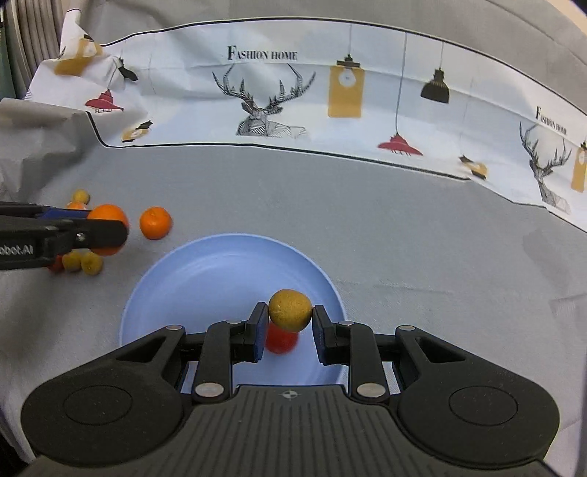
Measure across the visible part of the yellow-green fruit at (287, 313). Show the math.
Actual size ≈ 2.1 cm
Edge pixels: (281, 327), (299, 292)
Size in the image = √((299 - 281)² + (327 - 292)²) = 39 px
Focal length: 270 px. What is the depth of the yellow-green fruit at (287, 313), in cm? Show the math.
Distance = focal length · actual size / size in the image = 270 · 2.1 / 39 = 14.5 cm
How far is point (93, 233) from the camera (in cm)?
13.5
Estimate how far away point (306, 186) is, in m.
0.358
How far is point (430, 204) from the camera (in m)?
0.345
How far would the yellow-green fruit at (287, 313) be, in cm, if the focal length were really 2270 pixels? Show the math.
Distance = focal length · actual size / size in the image = 2270 · 2.1 / 39 = 122.2 cm
